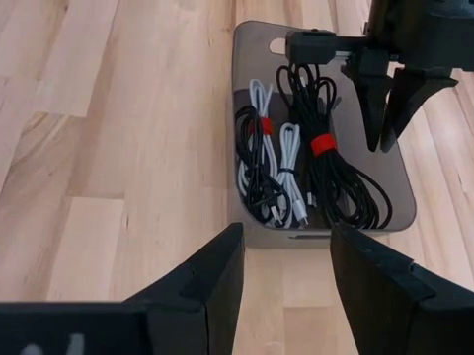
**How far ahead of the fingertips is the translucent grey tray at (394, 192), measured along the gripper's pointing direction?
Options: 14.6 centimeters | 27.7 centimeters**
14.6 centimeters

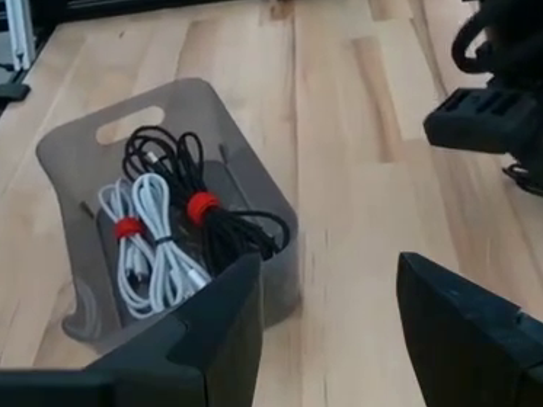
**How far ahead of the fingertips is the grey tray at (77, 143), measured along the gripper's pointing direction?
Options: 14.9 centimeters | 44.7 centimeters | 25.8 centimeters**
25.8 centimeters

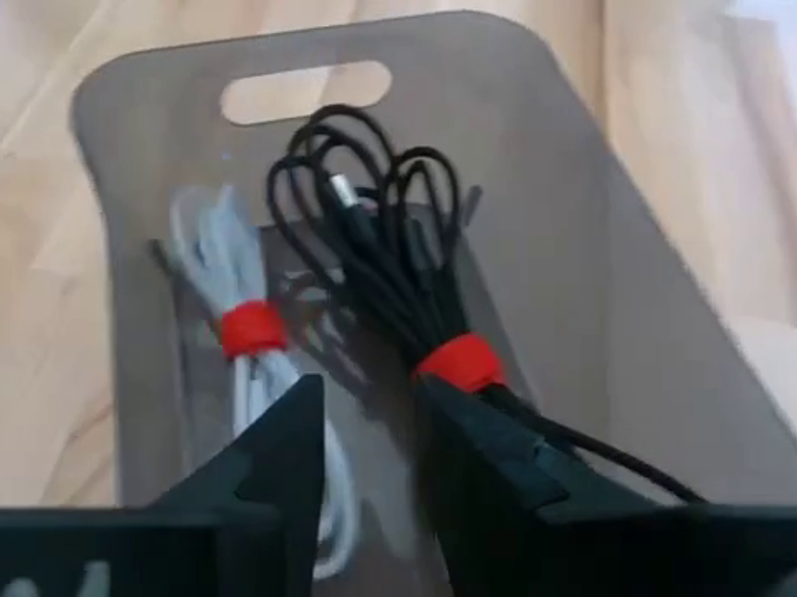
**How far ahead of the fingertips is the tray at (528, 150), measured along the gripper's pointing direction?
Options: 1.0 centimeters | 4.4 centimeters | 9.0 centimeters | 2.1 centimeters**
9.0 centimeters

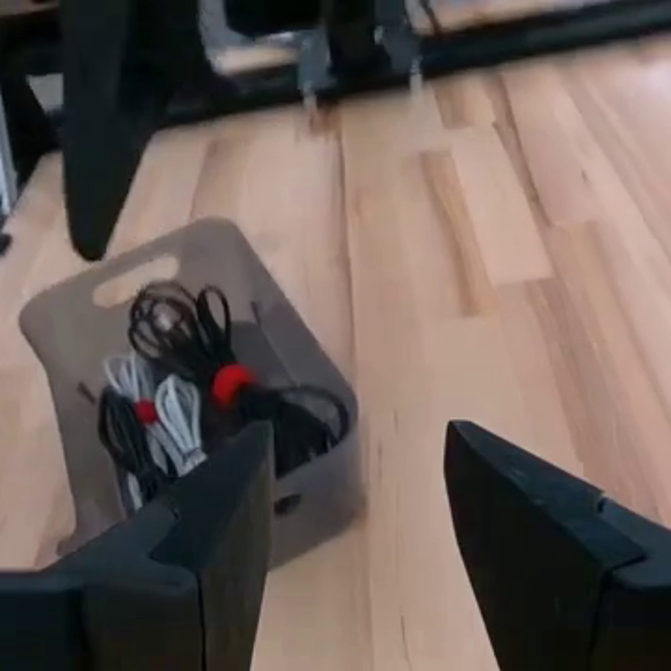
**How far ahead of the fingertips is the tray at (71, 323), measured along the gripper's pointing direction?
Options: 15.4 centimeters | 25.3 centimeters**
25.3 centimeters

